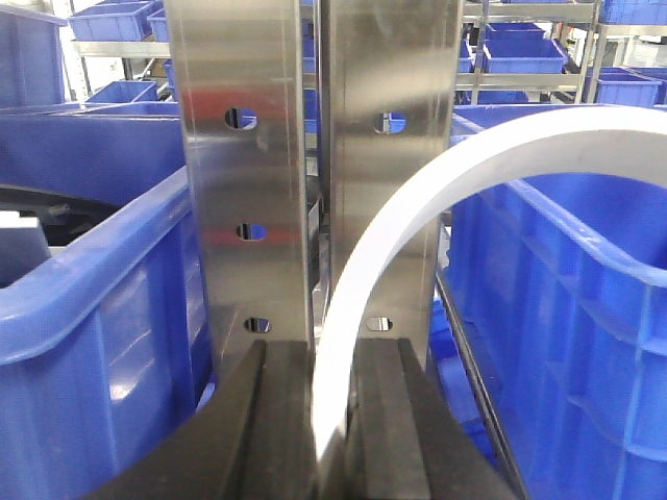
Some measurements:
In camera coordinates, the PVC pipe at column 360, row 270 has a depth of 109 mm.
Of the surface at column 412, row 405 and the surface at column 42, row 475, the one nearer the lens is the surface at column 412, row 405.
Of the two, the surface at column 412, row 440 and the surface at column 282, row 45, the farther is the surface at column 282, row 45.
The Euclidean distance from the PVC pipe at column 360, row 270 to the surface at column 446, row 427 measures 38 mm.
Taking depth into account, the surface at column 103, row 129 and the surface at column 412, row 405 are 612 mm apart.
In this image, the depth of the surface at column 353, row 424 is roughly 84 mm.
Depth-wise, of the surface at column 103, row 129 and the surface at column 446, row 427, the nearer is the surface at column 446, row 427.
